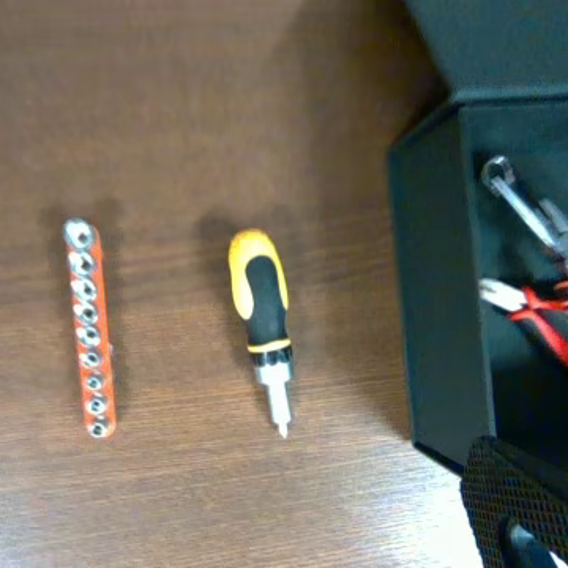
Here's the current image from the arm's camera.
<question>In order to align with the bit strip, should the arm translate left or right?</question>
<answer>Left.</answer>
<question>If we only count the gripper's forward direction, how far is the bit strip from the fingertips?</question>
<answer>17.3 cm.</answer>
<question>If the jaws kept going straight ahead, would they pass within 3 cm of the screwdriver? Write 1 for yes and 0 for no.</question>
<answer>0</answer>
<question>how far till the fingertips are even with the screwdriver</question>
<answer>17.2 cm.</answer>
